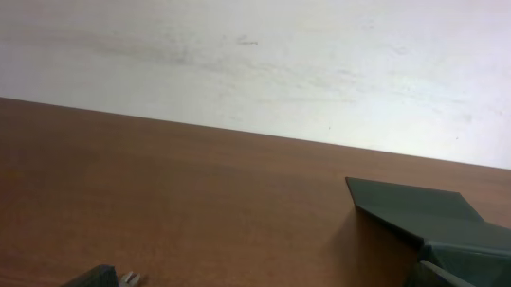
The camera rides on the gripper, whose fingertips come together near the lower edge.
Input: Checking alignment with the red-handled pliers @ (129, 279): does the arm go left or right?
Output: left
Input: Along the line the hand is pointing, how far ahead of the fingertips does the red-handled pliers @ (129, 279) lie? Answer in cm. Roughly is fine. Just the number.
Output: 13
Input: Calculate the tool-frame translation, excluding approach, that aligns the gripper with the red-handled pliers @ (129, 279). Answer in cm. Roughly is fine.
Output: left: 12, down: 14
